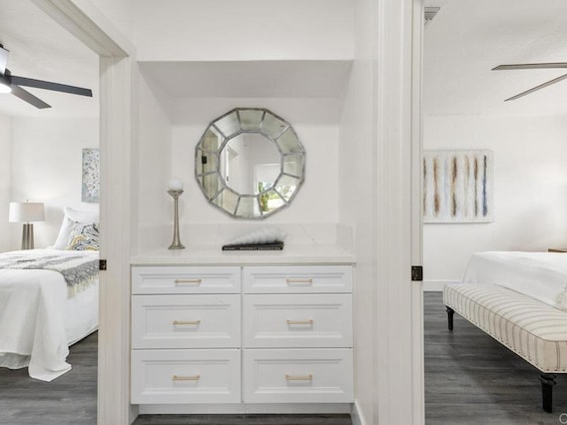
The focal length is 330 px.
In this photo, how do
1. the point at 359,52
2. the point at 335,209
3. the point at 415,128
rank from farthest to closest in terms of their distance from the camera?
the point at 335,209 > the point at 359,52 > the point at 415,128

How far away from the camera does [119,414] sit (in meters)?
1.74

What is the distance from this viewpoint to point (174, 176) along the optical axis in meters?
2.47

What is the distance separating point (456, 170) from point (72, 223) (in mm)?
5019

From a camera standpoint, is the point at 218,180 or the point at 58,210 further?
the point at 58,210

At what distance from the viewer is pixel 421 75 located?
1.28 m

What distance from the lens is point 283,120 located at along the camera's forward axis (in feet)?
8.01

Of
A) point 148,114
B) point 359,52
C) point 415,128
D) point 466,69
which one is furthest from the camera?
point 466,69

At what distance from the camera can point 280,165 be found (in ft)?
8.10

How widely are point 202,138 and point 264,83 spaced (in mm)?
614

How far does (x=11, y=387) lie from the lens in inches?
88.0

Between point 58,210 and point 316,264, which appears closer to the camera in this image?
point 316,264

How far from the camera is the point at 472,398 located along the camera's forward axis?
2056 mm

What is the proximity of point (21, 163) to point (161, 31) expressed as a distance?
3.95m

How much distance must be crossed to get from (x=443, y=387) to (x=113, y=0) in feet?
9.76

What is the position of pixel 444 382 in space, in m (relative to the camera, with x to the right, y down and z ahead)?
(1.10, 1.16, 2.25)

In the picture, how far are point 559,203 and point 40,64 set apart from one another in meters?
6.27

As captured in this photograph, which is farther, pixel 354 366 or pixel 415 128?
pixel 354 366

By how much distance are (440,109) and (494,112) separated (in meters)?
0.77

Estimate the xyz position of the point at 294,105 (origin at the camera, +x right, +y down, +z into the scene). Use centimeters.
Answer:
(9, -79, 244)

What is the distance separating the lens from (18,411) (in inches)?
77.7

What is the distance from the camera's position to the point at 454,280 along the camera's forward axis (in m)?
4.55

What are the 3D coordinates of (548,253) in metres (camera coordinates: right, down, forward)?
(2.58, 0.40, 3.20)
